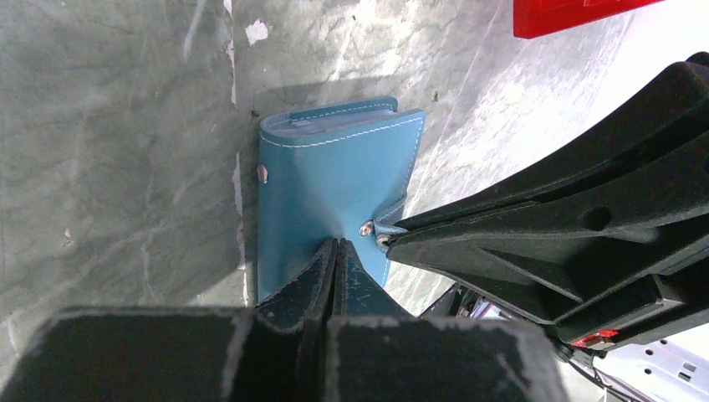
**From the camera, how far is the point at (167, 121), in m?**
0.097 metres

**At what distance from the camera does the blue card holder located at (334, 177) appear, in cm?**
12.9 centimetres

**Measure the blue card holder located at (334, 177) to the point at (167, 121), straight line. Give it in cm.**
5.6 centimetres

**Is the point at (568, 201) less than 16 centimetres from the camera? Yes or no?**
yes

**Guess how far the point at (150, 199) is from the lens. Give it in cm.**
10.3 centimetres

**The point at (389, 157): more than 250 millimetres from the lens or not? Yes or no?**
no

